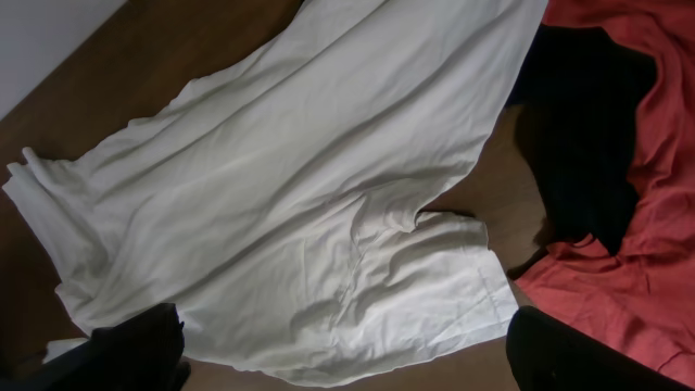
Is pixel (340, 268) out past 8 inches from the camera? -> yes
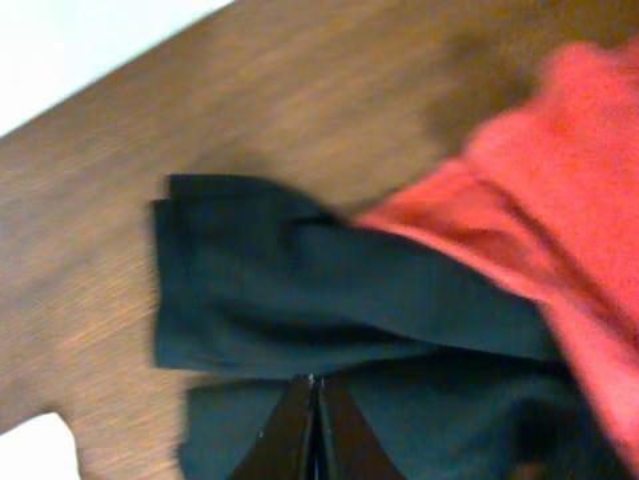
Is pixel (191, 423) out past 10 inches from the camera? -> no
